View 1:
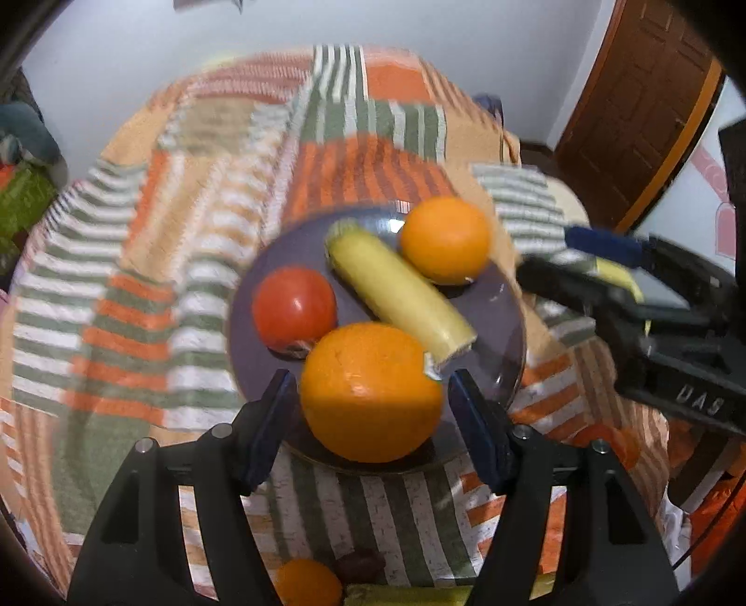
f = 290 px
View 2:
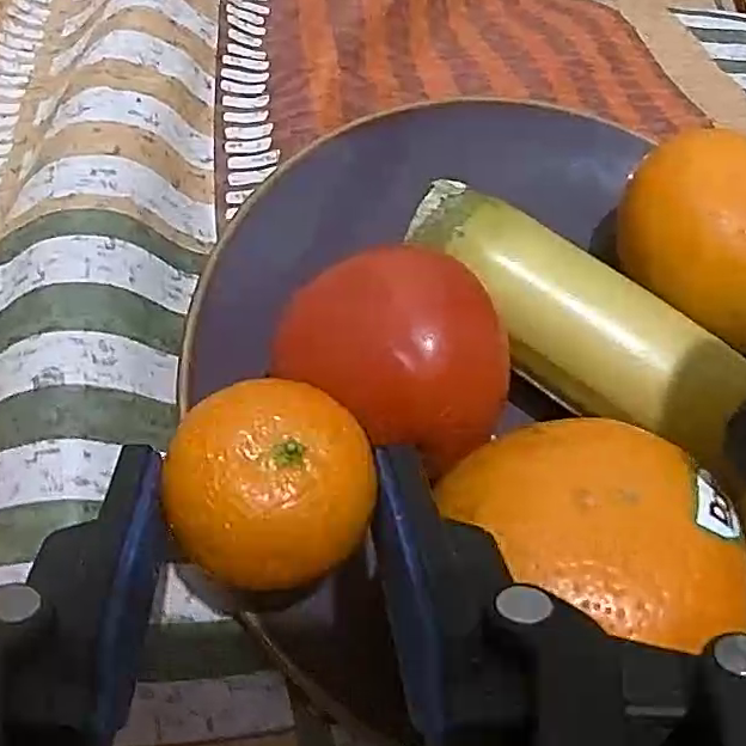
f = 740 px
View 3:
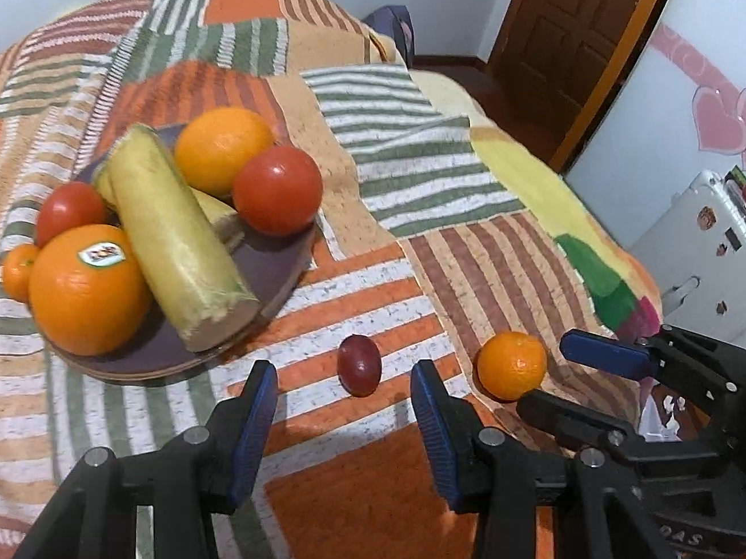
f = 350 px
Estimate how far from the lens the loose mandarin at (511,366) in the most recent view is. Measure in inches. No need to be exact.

About 6 inches.

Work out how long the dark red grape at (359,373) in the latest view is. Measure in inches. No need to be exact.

1 inch end to end.

